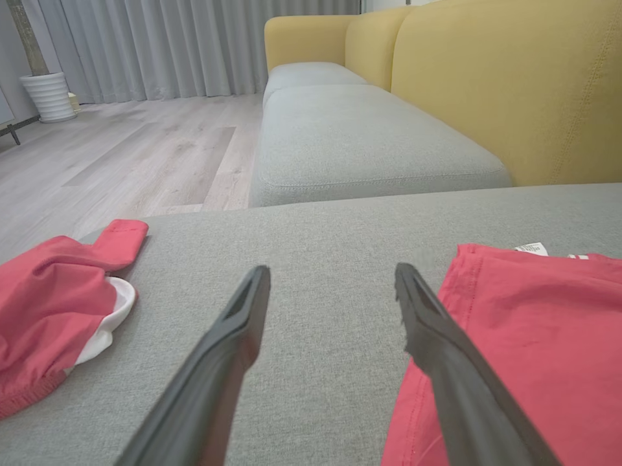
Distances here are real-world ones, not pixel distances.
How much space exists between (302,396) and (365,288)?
113mm

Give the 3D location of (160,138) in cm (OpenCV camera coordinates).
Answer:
(-99.8, -63.0, 217.9)

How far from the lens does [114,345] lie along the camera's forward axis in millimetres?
257

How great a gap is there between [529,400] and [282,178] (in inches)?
21.09

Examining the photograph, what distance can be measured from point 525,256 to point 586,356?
107mm

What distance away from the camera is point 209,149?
1.92 meters

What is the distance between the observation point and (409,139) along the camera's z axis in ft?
2.38

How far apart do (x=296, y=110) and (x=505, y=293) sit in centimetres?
91.8

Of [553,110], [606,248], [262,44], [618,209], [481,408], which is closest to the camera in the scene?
[481,408]

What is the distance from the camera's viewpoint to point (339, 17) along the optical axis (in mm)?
2533

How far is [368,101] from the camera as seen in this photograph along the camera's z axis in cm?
109.5

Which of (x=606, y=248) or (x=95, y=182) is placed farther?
(x=95, y=182)

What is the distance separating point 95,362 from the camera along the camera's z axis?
0.808 feet

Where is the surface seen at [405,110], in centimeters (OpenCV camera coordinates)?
(29.8, -38.8, 99.7)

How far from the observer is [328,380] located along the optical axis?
216 millimetres

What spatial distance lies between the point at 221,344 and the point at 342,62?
2.88m

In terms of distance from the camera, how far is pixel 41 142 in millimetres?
2253

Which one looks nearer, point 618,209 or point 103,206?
point 618,209

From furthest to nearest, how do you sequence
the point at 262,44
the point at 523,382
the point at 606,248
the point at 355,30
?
the point at 262,44, the point at 355,30, the point at 606,248, the point at 523,382

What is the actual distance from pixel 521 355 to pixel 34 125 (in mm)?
3682

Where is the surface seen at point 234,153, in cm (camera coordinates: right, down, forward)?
(-43.7, -45.9, 186.7)

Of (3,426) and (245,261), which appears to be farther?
(245,261)

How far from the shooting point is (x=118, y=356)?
24.9cm
